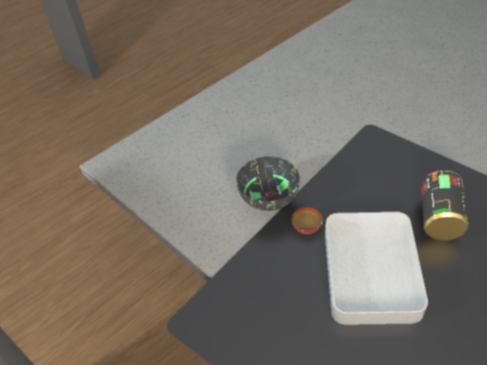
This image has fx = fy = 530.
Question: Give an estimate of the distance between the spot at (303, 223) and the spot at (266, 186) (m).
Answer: 0.117 metres

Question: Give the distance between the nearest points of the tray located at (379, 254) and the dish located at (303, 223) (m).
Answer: 0.010 metres

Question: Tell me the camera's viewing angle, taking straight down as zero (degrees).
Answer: 44 degrees

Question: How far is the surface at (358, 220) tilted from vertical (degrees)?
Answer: 1 degree

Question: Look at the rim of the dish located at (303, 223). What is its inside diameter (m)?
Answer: 0.054 metres

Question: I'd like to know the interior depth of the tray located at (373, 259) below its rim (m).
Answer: 0.034 metres

